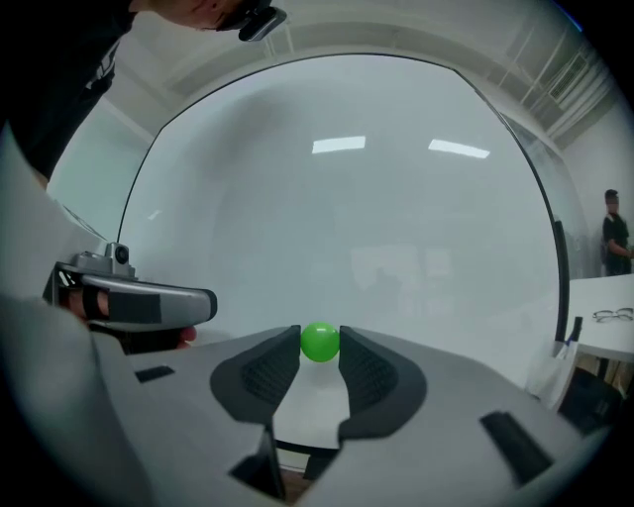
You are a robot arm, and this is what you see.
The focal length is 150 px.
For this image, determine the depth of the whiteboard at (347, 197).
7.4 inches
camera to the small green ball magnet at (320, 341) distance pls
4.1 inches
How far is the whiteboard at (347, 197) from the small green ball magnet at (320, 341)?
6.6 inches
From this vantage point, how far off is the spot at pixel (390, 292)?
6.7 inches
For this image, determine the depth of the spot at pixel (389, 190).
7.1 inches
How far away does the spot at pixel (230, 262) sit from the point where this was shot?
7.9 inches
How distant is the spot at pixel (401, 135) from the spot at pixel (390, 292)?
9.6 inches
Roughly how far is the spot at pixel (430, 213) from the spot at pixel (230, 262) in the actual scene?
11.4 inches
